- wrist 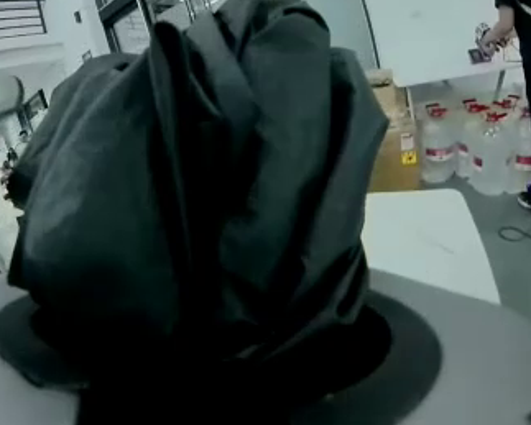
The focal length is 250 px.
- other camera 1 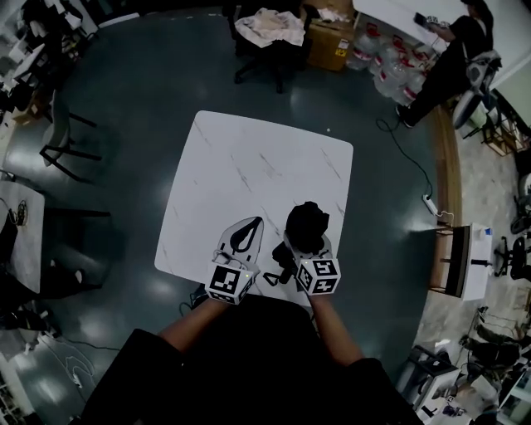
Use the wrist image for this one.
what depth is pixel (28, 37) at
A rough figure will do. Roughly 2.2 meters from the viewpoint.
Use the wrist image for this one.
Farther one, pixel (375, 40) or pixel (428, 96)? That's pixel (375, 40).
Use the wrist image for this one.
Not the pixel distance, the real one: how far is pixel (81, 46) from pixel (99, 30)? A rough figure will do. Estimated: 0.4 meters.
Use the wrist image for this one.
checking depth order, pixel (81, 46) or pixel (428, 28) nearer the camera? Pixel (428, 28), by the look of it.
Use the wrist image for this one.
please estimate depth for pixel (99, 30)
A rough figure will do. I'd say 2.6 meters.
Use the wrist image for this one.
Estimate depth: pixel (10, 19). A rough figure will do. Maybe 1.9 meters.
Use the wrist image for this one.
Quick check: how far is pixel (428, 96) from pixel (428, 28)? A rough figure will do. I'd say 0.6 meters.
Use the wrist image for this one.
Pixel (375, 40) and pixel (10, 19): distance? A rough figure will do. They're about 5.5 meters apart.
